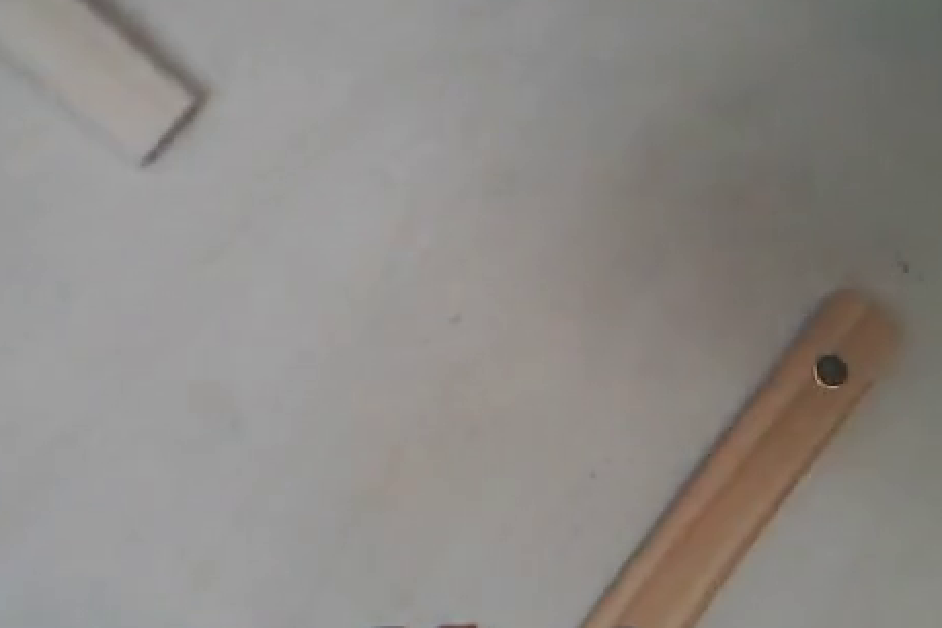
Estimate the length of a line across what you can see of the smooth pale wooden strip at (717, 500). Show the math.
Real span ~ 1.9 cm
Opposite edges: (690, 480), (760, 531)
Span in pixels = sqrt((760 - 690)**2 + (531 - 480)**2) = 87 px
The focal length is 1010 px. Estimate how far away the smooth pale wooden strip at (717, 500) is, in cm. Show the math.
Distance = focal length * real span / span in pixels = 1010 * 1.9 / 87 = 22.1 cm
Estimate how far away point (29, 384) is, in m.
0.22
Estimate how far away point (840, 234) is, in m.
0.24
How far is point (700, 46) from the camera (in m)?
0.25
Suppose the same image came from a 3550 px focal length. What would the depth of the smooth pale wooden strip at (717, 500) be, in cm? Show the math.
Distance = focal length * real span / span in pixels = 3550 * 1.9 / 87 = 77.5 cm
